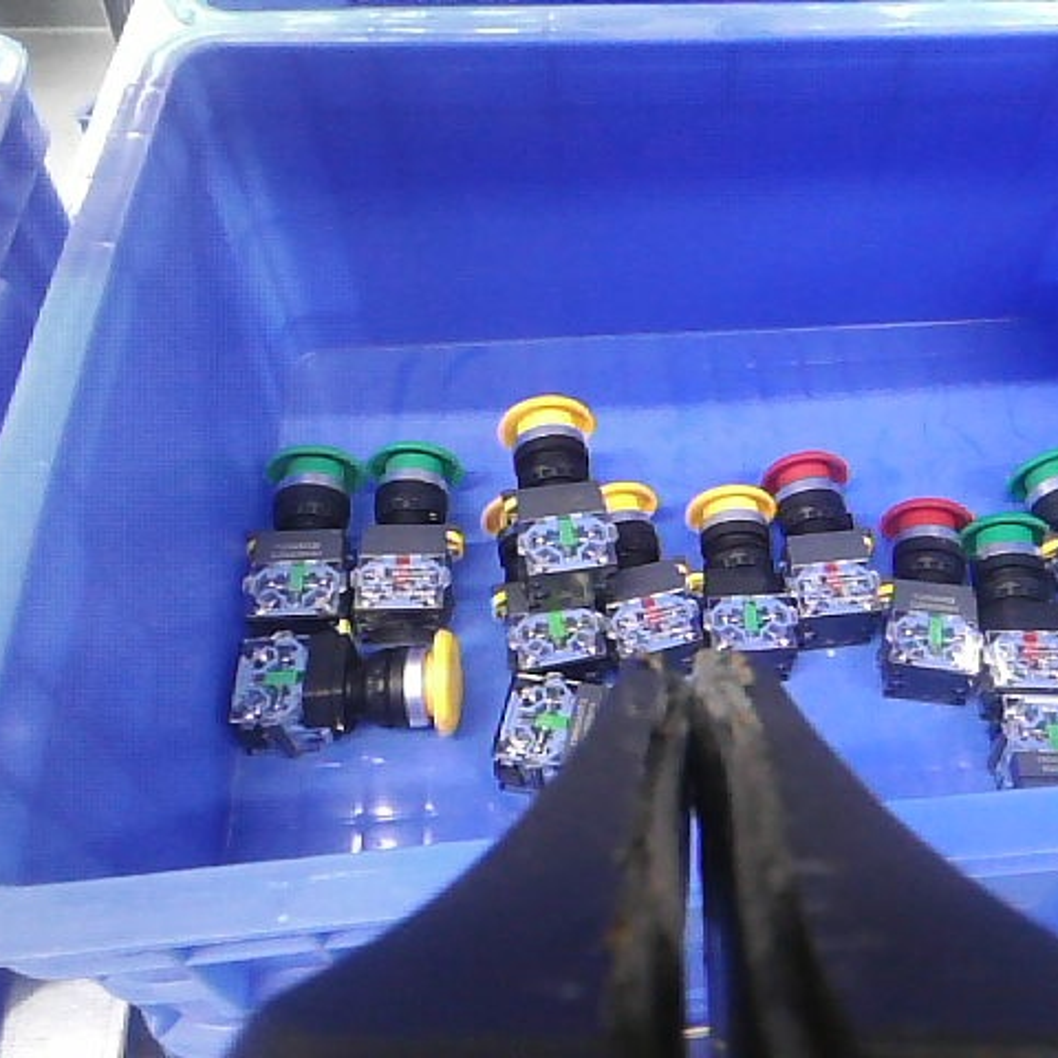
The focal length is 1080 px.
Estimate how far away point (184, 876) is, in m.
0.217
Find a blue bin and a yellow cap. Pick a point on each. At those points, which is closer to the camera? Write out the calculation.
Blue bin: at (937, 243), depth ~ 50.8 cm
Yellow cap: at (549, 408), depth ~ 42.5 cm
Compare the depths: 42.5 < 50.8
Answer: yellow cap
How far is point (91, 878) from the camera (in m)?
0.276
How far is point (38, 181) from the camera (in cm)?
38.9
